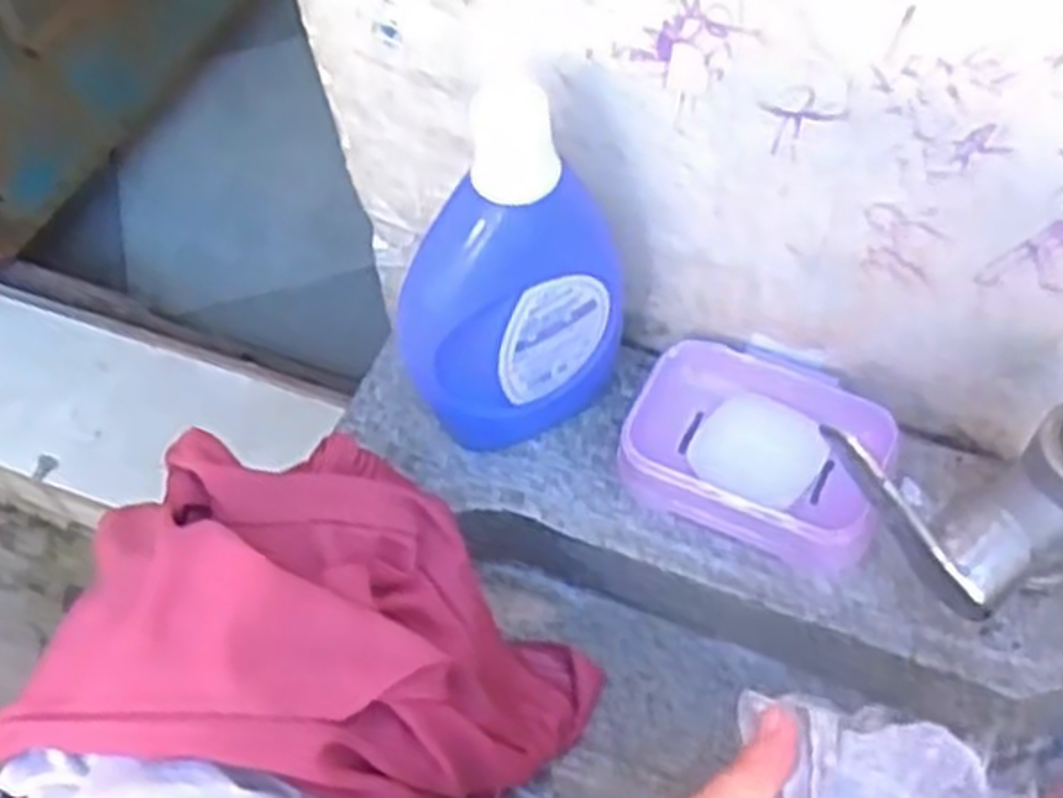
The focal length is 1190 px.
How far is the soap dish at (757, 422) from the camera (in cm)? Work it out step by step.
Edges: (624, 420), (875, 521)
Physical size ≈ 13.2 cm
Apparent size = sqrt((875 - 624)^2 + (521 - 420)^2) = 271 px
Depth = focal length * physical size / apparent size = 1190 * 13.2 / 271 = 58.0 cm
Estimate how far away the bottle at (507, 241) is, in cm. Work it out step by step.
Edges: (507, 77), (507, 447)
Physical size ≈ 16.7 cm
Apparent size = 447 - 77 = 370 px
Depth = focal length * physical size / apparent size = 1190 * 16.7 / 370 = 53.7 cm
